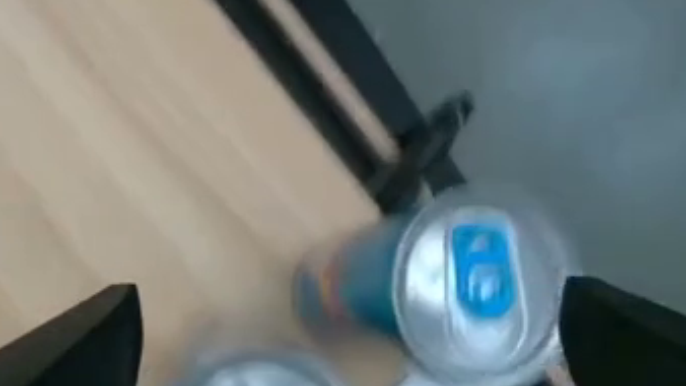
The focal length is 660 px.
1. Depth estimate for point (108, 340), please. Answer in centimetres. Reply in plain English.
The distance from the camera to point (108, 340) is 8.7 centimetres.
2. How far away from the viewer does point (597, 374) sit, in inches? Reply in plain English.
Seen from the camera, point (597, 374) lies at a depth of 3.9 inches.
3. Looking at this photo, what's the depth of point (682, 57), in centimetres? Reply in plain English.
Along the camera's viewing axis, point (682, 57) is 147.2 centimetres out.
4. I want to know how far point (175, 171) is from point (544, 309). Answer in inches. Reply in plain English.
Between point (175, 171) and point (544, 309), the distance is 6.8 inches.
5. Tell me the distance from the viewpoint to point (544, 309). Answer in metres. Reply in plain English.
Point (544, 309) sits 0.177 metres from the camera.
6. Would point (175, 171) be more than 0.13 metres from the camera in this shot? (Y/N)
Y
